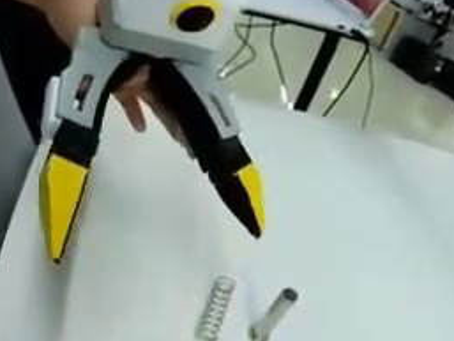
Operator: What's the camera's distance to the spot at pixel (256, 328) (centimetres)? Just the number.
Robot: 25.0
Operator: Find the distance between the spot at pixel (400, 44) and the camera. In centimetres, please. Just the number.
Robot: 417.8
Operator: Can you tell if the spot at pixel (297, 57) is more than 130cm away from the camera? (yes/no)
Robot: Yes.
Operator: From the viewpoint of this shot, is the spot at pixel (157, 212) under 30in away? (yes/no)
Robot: Yes.
